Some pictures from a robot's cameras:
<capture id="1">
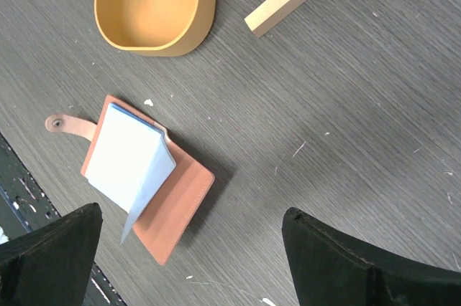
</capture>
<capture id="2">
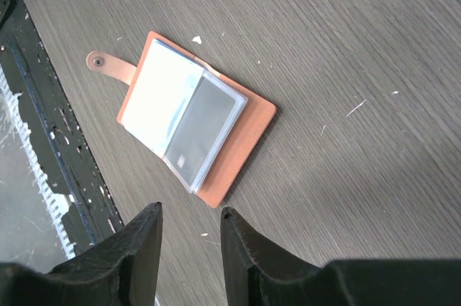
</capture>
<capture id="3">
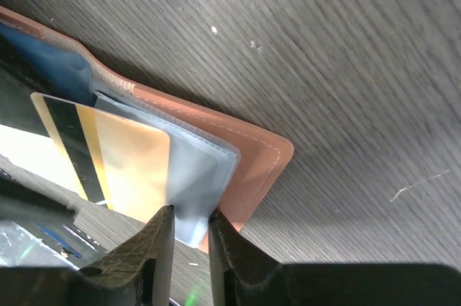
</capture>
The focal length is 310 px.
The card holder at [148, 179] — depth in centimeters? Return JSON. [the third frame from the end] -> {"result_cm": 29.5}
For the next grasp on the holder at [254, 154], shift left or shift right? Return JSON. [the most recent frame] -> {"result": "right"}
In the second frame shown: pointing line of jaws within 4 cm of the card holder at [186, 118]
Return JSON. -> {"result": false}
